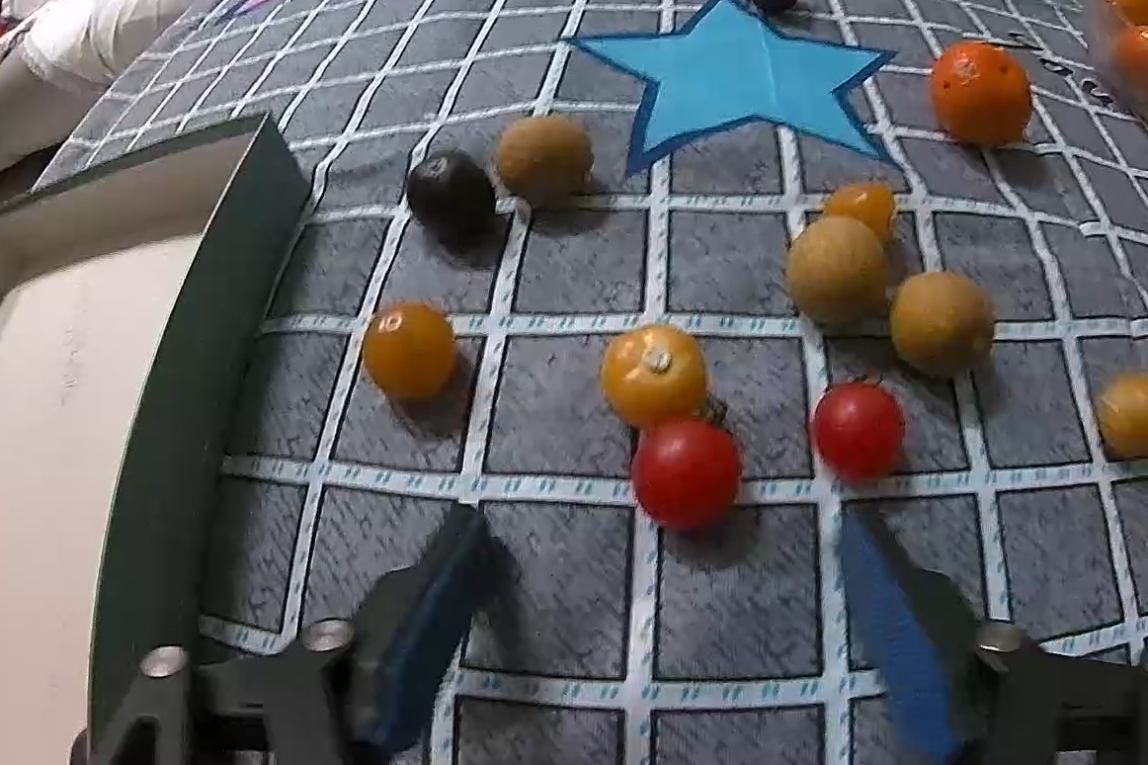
[request] In photo terms, if a rope tied to the yellow fruit near (941, 318) is pulled rightwards, does the yellow fruit near (941, 318) move toward the centre or away from the centre? Format: JSON
[reply] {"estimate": "away from the centre"}
[request] If this photo were cut into a left photo and a right photo, which one, left or right, would the white-floored tray near (139, 309) mostly be missing from? Format: JSON
[reply] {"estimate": "right"}
[request] If only the left half of the picture were kept, would the yellow fruit near (941, 318) be cropped out? Format: JSON
[reply] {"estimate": "yes"}
[request] A graduated filter darkens the photo progressively toward its top edge. Which of the yellow fruit near (941, 318) or the red tomato near (688, 462) gets darkened more? Format: JSON
[reply] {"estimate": "the yellow fruit"}
